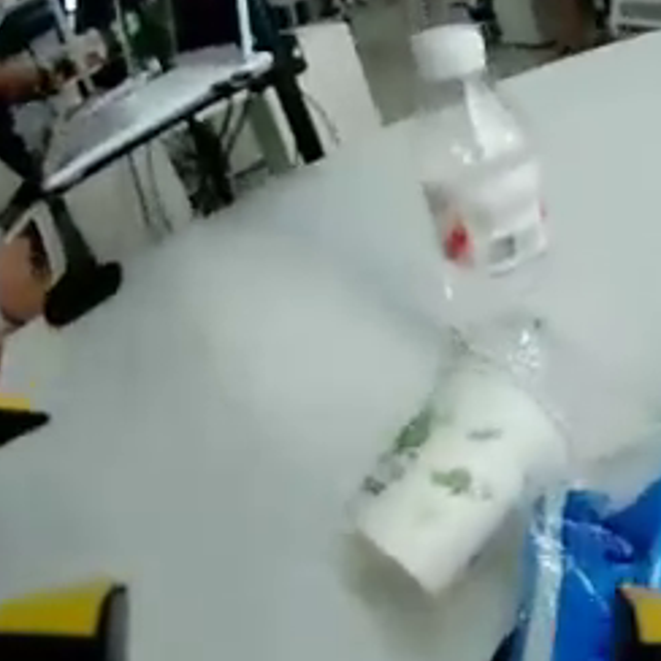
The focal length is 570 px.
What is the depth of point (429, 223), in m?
0.458
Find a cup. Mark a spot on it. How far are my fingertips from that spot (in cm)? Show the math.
Where the fingertips would meet: at (406, 577), depth ≈ 12.8 cm
Cup: at (451, 475), depth ≈ 19.5 cm
Forward = object depth - fingertip depth = 19.5 - 12.8 = 6.7 cm
Right of the fingertips ≈ 2.1 cm
Down from the fingertips ≈ -1.0 cm
Distance = sqrt(forward^2 + right^2 + down^2) = sqrt(6.7^2 + 2.1^2 + (-1.0)^2) = 7.1 cm
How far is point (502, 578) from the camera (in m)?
0.215
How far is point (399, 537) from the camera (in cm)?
18.8
